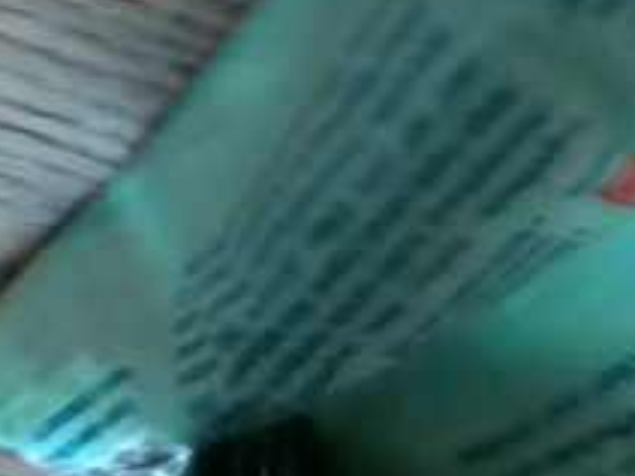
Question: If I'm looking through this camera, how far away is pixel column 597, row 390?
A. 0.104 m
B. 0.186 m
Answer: A

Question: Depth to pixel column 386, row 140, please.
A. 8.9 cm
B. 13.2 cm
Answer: A

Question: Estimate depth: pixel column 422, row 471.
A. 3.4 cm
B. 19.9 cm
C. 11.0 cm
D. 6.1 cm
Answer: C

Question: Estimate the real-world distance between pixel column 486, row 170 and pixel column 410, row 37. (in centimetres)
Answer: 1.5 cm

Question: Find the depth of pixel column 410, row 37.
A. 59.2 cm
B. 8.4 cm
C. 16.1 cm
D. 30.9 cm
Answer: B

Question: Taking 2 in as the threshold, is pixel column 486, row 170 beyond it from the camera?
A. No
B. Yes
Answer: B

